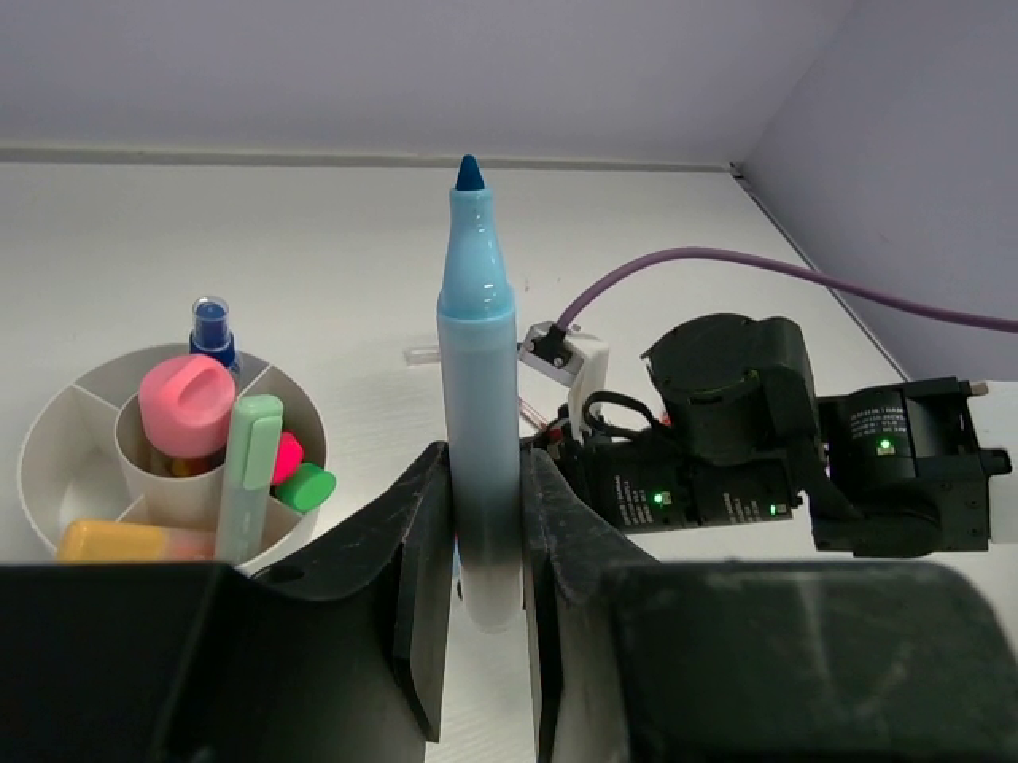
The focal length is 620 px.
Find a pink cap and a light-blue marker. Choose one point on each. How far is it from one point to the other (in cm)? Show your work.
Pink cap: at (188, 393), depth ≈ 28.1 cm
Light-blue marker: at (474, 301), depth ≈ 10.8 cm
Gap across the image ≈ 14.2 cm
Depth gap = 28.1 - 10.8 = 17.3 cm
Total distance = sqrt(gap across the image^2 + depth gap^2) = sqrt(14.2^2 + 17.3^2) = 22.4 cm
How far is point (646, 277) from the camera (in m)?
0.716
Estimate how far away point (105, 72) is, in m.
0.537
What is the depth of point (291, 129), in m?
0.650
